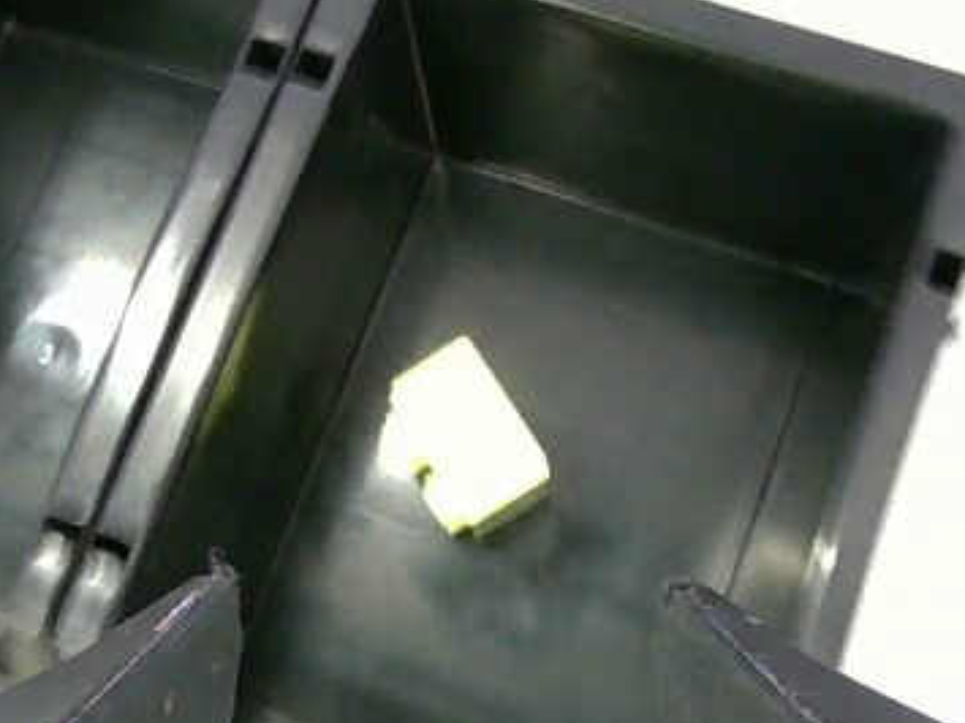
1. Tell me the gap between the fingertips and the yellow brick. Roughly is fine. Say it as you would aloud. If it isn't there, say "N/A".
Seventy millimetres
